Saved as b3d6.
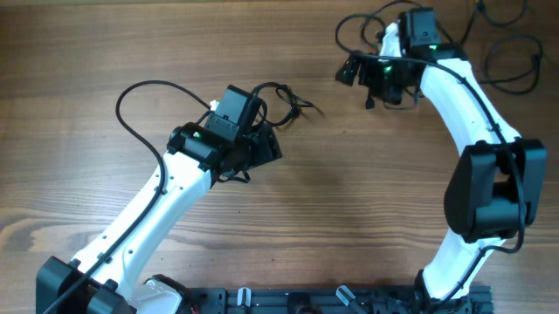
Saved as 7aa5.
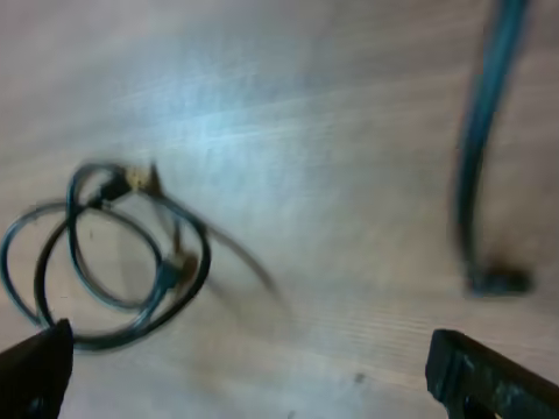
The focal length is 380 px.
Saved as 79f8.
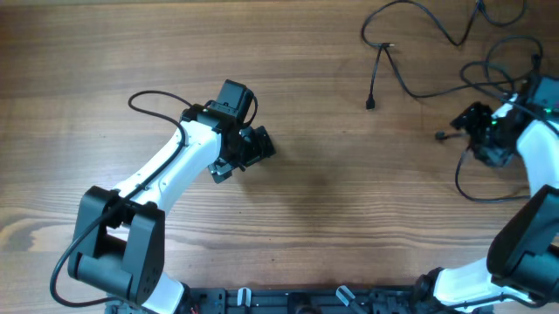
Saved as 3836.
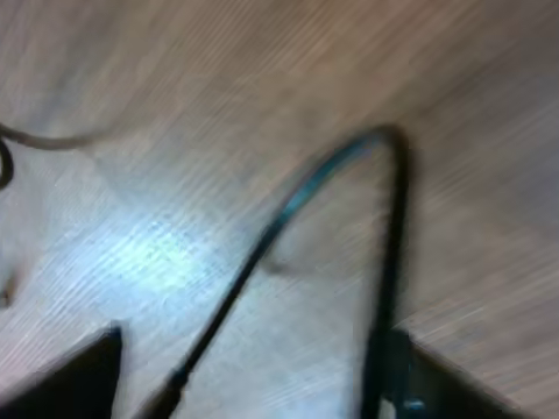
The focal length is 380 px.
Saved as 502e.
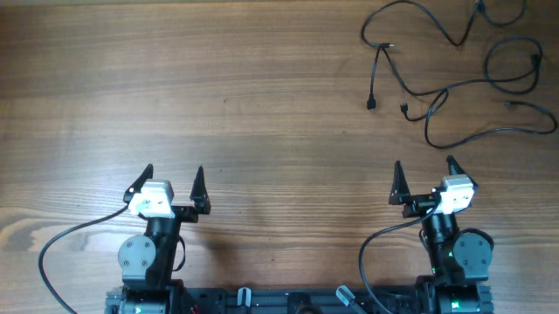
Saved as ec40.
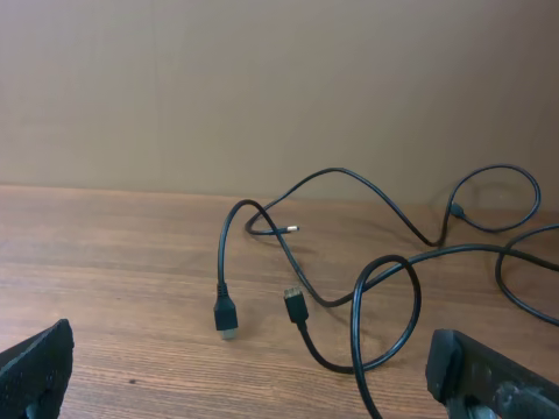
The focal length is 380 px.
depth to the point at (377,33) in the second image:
7 inches.
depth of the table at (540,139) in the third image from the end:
5 inches.
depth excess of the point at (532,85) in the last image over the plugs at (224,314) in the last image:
8 inches.
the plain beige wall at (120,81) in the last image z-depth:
22 inches.
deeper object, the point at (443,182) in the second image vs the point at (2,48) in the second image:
The point at (2,48) in the second image.
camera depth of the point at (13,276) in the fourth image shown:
8 inches.
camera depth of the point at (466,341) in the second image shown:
3 inches.
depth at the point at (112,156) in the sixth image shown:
24 inches.
